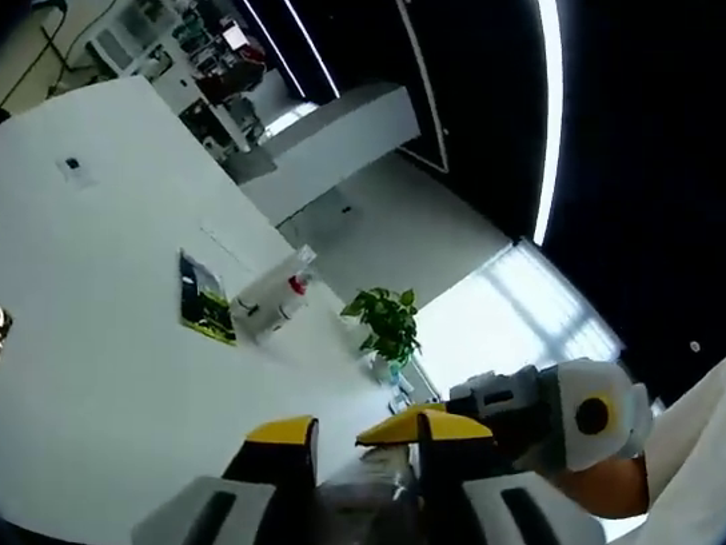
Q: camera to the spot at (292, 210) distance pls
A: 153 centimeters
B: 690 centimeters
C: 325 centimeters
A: C
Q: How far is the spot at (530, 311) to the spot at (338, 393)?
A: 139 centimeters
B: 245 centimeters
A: B
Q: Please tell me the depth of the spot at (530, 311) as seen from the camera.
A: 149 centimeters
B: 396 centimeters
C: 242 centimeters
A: C
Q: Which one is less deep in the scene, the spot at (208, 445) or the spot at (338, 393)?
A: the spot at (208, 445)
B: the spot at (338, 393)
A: A
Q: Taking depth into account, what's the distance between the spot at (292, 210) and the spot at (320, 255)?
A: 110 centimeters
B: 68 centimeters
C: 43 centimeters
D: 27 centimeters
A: B
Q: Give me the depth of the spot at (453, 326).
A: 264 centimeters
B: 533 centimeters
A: A
